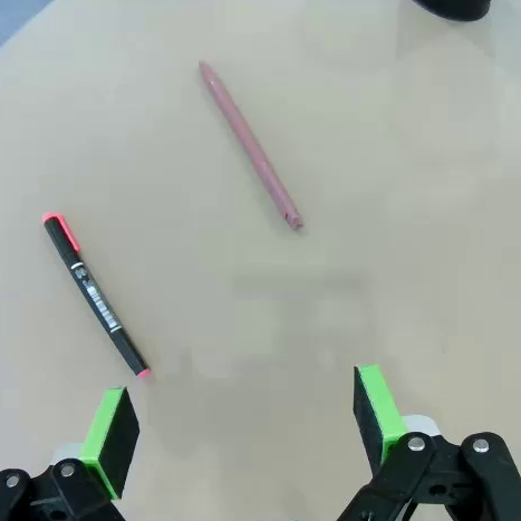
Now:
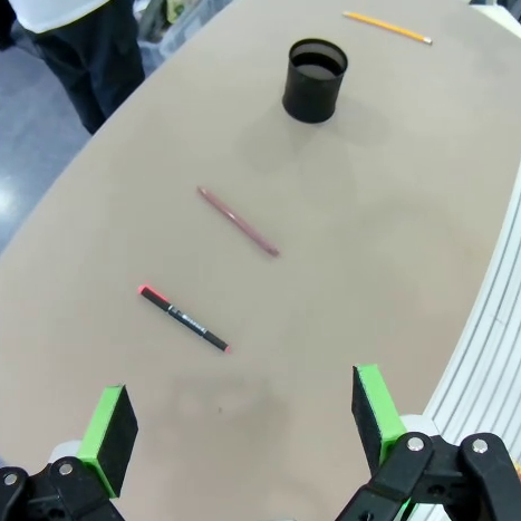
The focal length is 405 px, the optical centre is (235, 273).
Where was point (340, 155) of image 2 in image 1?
[482, 87]
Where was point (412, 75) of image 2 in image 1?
out of view
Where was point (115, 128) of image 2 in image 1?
out of view
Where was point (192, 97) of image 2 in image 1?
out of view
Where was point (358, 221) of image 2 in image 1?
[479, 218]
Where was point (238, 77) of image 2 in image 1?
out of view
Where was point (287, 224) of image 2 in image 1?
[341, 176]
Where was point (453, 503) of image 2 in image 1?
on the gripper
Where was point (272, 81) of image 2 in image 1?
out of view
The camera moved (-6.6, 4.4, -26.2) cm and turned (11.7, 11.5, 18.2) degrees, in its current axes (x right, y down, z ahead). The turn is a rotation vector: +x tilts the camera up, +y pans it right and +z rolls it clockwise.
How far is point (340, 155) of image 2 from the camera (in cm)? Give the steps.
In image 1: (482, 87)
Lens distortion: too large to triangulate
Depth ≈ 55.6 cm
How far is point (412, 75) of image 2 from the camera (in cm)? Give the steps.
In image 1: out of view, so can't triangulate
Depth ≈ 59.9 cm
